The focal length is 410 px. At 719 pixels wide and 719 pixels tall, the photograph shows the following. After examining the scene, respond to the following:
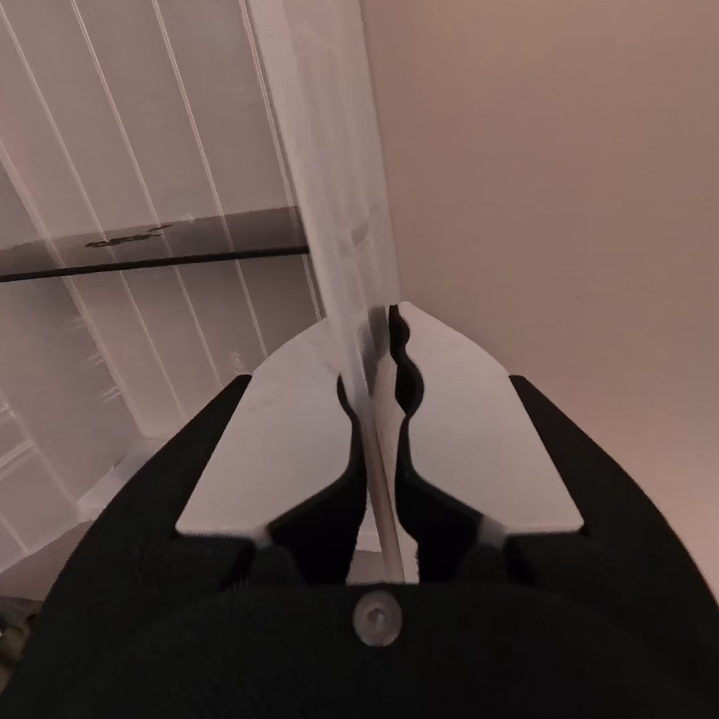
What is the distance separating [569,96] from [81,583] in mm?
174

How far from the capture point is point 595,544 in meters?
0.062

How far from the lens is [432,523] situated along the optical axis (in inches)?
2.83

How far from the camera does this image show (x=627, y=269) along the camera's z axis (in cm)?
14.9

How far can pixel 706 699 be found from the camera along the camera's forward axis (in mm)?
47

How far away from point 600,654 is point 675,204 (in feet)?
0.489

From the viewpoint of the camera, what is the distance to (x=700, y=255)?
13.9 cm

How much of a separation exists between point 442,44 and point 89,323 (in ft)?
0.741

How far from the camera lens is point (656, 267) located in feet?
0.479

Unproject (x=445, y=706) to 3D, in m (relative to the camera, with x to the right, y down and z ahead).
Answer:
(0.009, 0.036, 0.045)

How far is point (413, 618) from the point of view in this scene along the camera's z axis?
2.05 inches

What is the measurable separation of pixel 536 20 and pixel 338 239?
10.6 centimetres

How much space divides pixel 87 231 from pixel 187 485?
0.190m

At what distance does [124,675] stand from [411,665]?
0.032 metres

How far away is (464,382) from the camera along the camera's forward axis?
9.3 centimetres

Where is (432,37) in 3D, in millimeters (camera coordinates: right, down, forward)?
(25, -109, 129)

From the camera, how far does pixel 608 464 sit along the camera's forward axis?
73 mm

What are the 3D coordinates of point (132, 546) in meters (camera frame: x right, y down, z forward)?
(-0.034, 0.028, 0.066)
